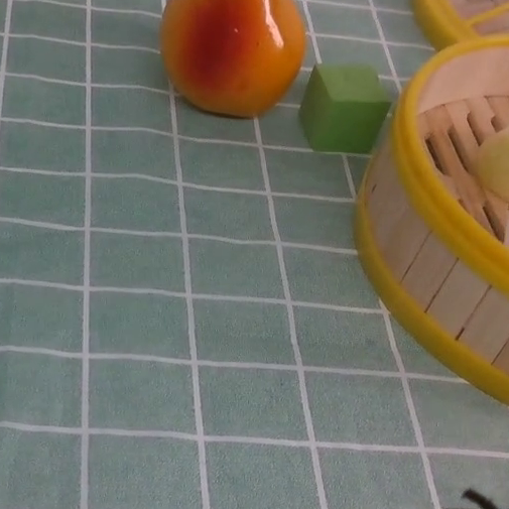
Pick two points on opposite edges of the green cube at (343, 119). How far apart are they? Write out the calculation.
True size ≈ 4.7 cm
Edge pixels: (342, 151), (347, 65)
Apparent size = √((347 − 342)² + (151 − 65)²) = 86 px
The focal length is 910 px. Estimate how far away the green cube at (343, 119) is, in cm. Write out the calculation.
Depth = focal length × true size ÷ apparent size = 910 × 4.7 ÷ 86 = 49.7 cm
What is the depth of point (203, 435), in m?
0.377
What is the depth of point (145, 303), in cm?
41.9
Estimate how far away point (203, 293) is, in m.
0.427
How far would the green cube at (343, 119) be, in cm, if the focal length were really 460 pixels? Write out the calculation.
Depth = focal length × true size ÷ apparent size = 460 × 4.7 ÷ 86 = 25.1 cm
